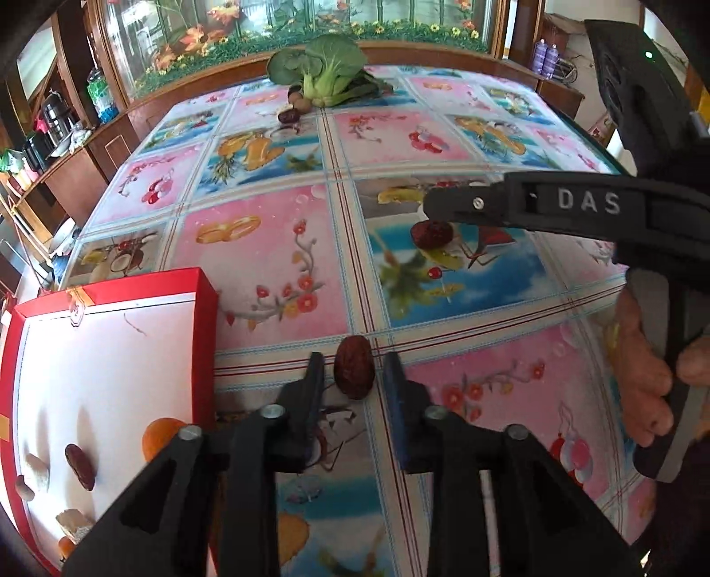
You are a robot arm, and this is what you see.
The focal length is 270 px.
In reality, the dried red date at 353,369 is 1.9 cm wide.
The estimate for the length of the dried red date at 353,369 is 3.1 cm.
